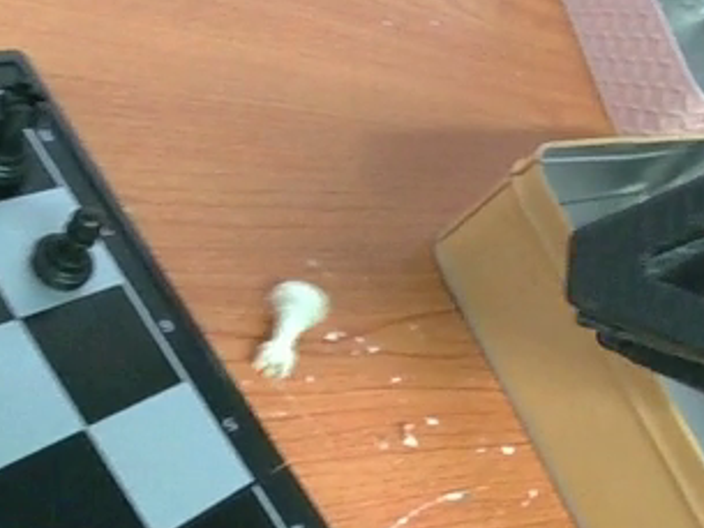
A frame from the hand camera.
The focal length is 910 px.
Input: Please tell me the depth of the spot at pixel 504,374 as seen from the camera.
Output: 0.330 m
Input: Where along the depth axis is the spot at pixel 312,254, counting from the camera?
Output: 0.313 m
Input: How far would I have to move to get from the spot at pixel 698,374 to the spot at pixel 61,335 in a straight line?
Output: 0.150 m
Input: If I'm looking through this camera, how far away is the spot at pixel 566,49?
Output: 0.516 m
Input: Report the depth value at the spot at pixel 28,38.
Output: 0.290 m
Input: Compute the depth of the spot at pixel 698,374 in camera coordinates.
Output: 0.195 m
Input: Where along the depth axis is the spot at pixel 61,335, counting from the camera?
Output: 0.222 m
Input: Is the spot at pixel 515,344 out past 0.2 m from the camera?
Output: yep
